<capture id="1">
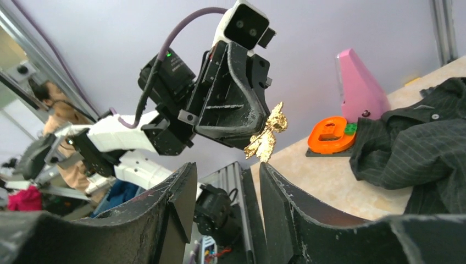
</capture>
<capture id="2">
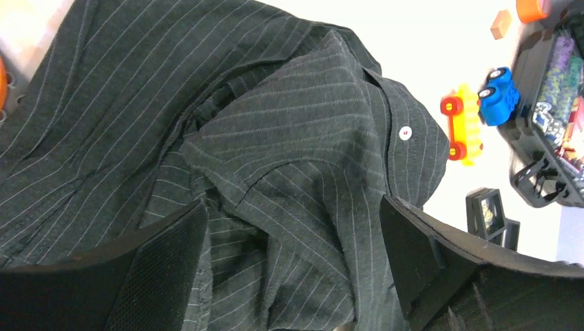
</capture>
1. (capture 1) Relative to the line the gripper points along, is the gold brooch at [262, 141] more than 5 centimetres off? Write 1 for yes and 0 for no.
0
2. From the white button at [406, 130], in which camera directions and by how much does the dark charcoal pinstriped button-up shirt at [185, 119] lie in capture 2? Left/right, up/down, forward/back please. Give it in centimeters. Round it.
left: 18, up: 1 and back: 2
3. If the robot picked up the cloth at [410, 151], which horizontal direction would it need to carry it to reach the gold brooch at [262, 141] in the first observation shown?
left
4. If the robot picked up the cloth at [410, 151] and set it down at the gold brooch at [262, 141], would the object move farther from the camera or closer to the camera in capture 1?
closer
